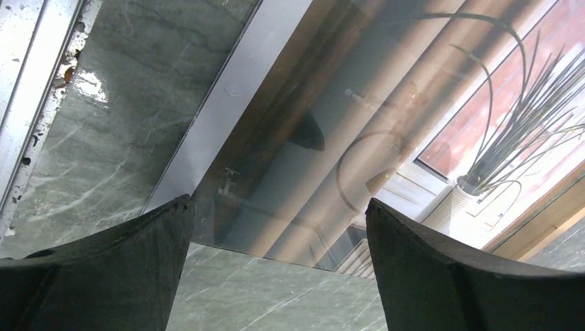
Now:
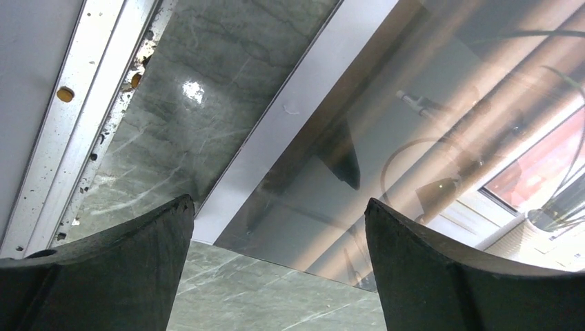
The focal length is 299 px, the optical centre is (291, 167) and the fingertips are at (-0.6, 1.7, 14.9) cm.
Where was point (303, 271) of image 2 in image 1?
[262, 257]
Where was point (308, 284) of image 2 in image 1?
[269, 272]
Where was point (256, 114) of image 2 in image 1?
[199, 101]
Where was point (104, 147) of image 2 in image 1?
[38, 149]
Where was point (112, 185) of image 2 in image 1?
[50, 186]
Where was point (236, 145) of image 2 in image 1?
[182, 133]
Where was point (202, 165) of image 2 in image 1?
[149, 156]
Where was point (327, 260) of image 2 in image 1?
[284, 242]
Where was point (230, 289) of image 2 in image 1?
[191, 287]
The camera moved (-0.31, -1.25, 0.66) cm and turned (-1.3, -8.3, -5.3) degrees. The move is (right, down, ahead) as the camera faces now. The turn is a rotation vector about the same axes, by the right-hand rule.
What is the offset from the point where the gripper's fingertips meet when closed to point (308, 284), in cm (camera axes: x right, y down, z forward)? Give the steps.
Same point in image 1: (269, 272)
Lens distortion: small
Corrected for the turn = (269, 272) rotated by (1.3, 8.3, 5.3) degrees = (303, 264)
Disparity in y = 264 - 284 = -20 px
Pixels from centre = 264 - 167 = 97 px
Depth = (focal length × move down - pixels from centre × move ahead) / disparity = (299 × (-1.25) - 97 × 0.66) / (-20) = (-373.75 - 64.02) / (-20) = -437.77 / (-20) = 21.9 cm
Right of the camera = (x - centre x) × depth / focal length = (308 - 291) × 21.9 / 299 = 1.2 cm
Down from the camera = (y - centre y) × depth / focal length = (284 - 167) × 21.9 / 299 = 8.6 cm
From the fingertips = (right, down, depth) - fingertips = (1.2, 8.6, 21.9) - (-0.6, 1.7, 14.9) = (1.8, 6.9, 7.0) cm
Between the fingers? no
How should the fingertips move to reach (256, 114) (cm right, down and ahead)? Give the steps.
Same point in image 1: (199, 101)
Lens distortion: small
Corrected for the turn = (199, 101) rotated by (1.3, 8.3, 5.3) degrees = (251, 90)
Disparity in y = 90 - 114 = -24 px
Pixels from centre = 90 - 167 = -77 px
Depth = (focal length × move down - pixels from centre × move ahead) / disparity = (299 × (-1.25) - (-77) × 0.66) / (-24) = (-373.75 - (-50.82)) / (-24) = -322.93 / (-24) = 13.5 cm
Right of the camera = (x - centre x) × depth / focal length = (256 - 291) × 13.5 / 299 = -1.6 cm
Down from the camera = (y - centre y) × depth / focal length = (114 - 167) × 13.5 / 299 = -2.4 cm
From the fingertips = (right, down, depth) - fingertips = (-1.6, -2.4, 13.5) - (-0.6, 1.7, 14.9) = (-1.0, -4.1, -1.4) cm
Between the fingers? no
